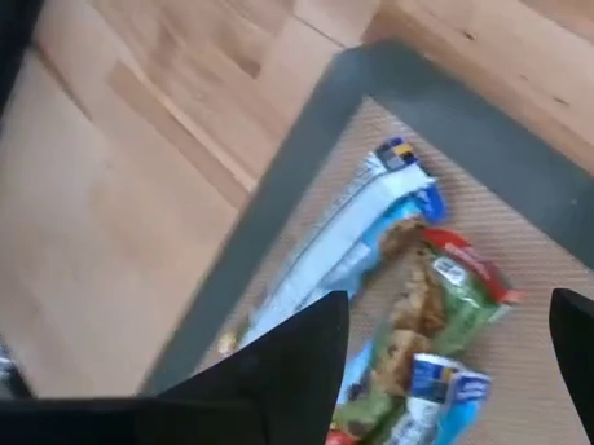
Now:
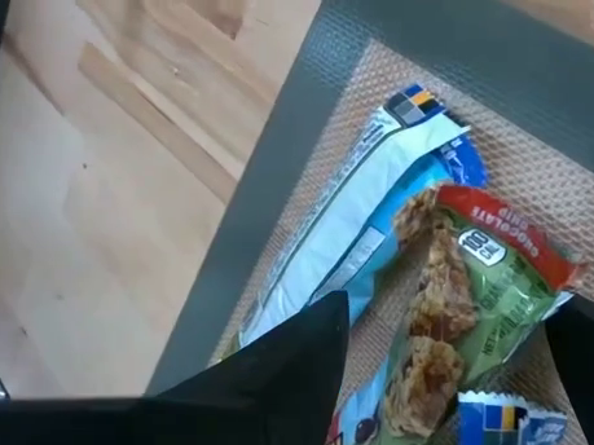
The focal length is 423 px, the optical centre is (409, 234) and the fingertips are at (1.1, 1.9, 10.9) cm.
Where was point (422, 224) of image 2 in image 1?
[397, 242]
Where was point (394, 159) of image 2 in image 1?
[380, 195]
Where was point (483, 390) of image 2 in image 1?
[434, 352]
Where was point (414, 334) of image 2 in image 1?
[399, 328]
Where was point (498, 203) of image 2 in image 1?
[464, 243]
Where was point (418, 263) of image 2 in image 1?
[392, 268]
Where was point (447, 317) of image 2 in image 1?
[425, 318]
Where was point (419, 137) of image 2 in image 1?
[399, 181]
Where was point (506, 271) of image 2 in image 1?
[466, 288]
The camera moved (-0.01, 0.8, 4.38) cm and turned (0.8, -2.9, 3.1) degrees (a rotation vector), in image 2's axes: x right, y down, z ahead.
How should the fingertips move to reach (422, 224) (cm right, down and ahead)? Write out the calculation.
In image 1: (397, 242)
Lens distortion: small
Without the rotation = (397, 242) rotated by (-0.8, 2.9, -3.1) degrees = (419, 248)
Disparity in y = 248 - 224 = 24 px
Pixels from centre = 248 - 234 = 14 px
Depth = (focal length · move down - pixels from centre · move ahead) / disparity = (423 · 0.8 - 14 · 4.38) / 24 = (338.4 - 61.32) / 24 = 277.08 / 24 = 11.5 cm
Right of the camera = (x - centre x) · depth / focal length = (422 - 409) · 11.5 / 423 = 0.4 cm
Down from the camera = (y - centre y) · depth / focal length = (224 - 234) · 11.5 / 423 = -0.3 cm
Offset = (right, down, depth) - fingertips = (0.4, -0.3, 11.5) - (1.1, 1.9, 10.9) = (-0.7, -2.2, 0.6) cm
If I closed now, would that point be between the fingertips? maybe
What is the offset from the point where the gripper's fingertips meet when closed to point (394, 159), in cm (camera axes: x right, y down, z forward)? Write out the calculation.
In image 1: (380, 195)
Lens distortion: small
Without the rotation = (380, 195) rotated by (-0.8, 2.9, -3.1) degrees = (400, 202)
Disparity in y = 202 - 159 = 43 px
Pixels from centre = 202 - 234 = -32 px
Depth = (focal length · move down - pixels from centre · move ahead) / disparity = (423 · 0.8 - (-32) · 4.38) / 43 = (338.4 - (-140.16)) / 43 = 478.56 / 43 = 11.1 cm
Right of the camera = (x - centre x) · depth / focal length = (394 - 409) · 11.1 / 423 = -0.4 cm
Down from the camera = (y - centre y) · depth / focal length = (159 - 234) · 11.1 / 423 = -2.0 cm
Offset = (right, down, depth) - fingertips = (-0.4, -2.0, 11.1) - (1.1, 1.9, 10.9) = (-1.5, -3.9, 0.2) cm
If I closed now, would that point be between the fingertips? no
